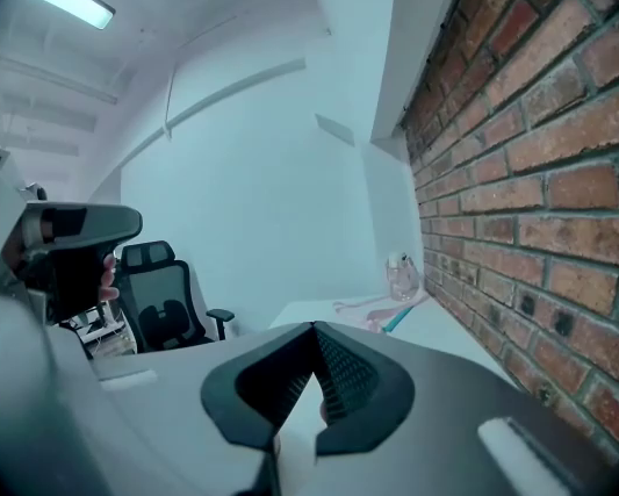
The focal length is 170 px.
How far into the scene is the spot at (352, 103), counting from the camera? Approximately 0.641 m.
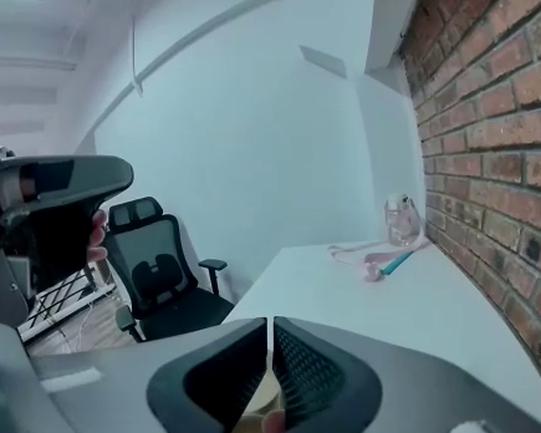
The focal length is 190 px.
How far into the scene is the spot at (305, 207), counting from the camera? Approximately 0.916 m.
